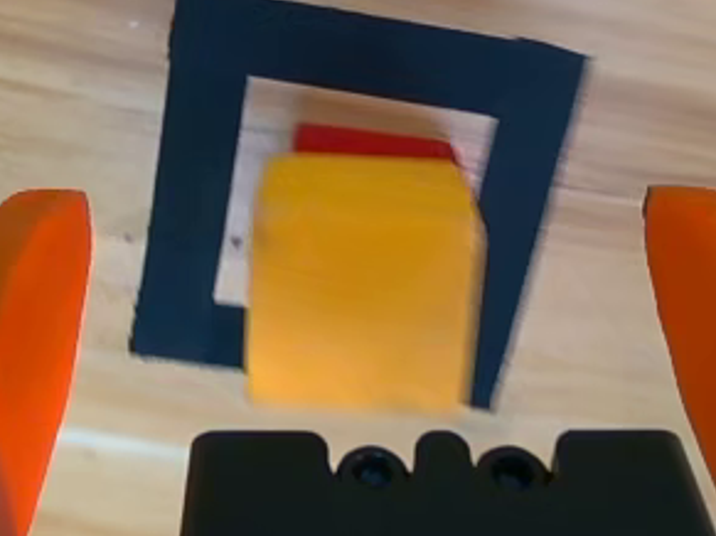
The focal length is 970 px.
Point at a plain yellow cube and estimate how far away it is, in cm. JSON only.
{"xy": [367, 244], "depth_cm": 16.8}
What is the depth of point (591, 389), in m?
0.267
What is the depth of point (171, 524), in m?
0.281
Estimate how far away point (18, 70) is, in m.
0.241
